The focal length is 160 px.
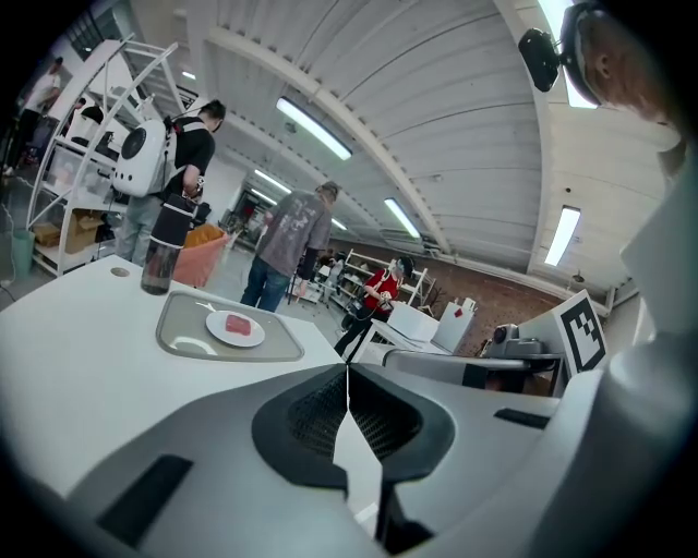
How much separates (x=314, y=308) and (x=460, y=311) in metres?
3.06

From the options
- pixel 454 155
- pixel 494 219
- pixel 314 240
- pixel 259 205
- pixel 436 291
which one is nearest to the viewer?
pixel 314 240

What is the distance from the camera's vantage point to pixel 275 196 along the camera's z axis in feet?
15.94

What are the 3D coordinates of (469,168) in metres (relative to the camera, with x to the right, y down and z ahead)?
(1.550, -1.415, 1.572)

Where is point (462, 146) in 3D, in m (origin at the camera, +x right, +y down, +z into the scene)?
(1.327, -1.531, 1.351)

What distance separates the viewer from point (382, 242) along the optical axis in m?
5.06

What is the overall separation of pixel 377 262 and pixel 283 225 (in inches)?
151.26

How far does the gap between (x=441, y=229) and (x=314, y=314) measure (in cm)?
331.5

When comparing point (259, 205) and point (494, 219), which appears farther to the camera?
point (259, 205)

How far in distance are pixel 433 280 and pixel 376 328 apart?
3.02 metres

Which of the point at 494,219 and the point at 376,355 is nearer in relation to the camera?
the point at 376,355

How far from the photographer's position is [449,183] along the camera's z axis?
200.6cm

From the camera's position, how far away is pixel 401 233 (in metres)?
4.31

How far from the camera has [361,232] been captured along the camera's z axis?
5229mm

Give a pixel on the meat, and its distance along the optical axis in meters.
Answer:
[236, 324], 0.369 meters

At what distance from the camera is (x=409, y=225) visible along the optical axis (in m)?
3.08

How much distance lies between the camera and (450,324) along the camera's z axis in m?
2.75

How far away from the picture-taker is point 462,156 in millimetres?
1472
